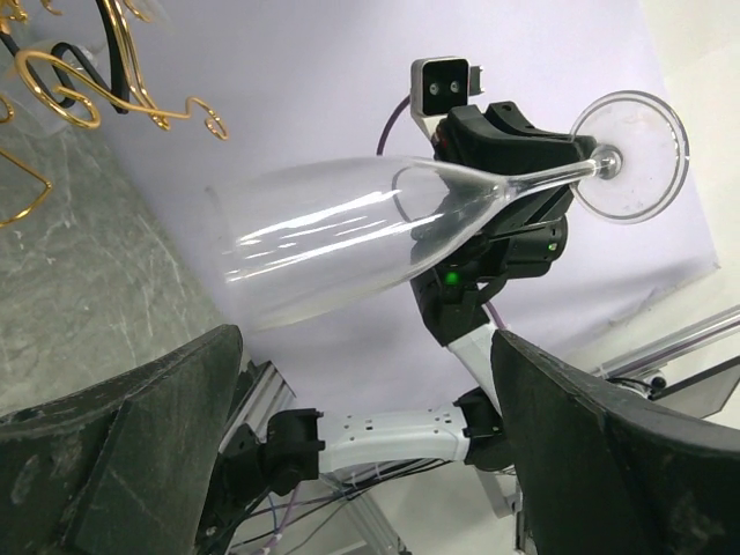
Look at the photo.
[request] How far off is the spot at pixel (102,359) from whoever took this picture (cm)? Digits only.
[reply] 52.5
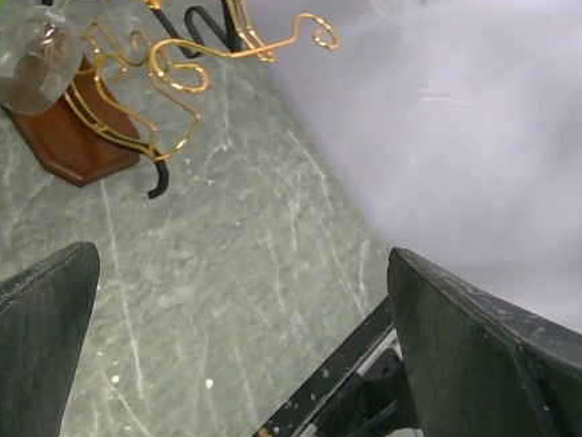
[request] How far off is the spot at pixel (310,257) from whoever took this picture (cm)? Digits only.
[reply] 76.5
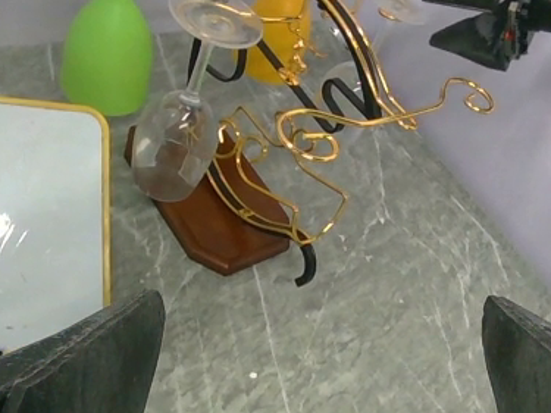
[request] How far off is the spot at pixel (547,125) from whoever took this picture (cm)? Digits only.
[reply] 79.7
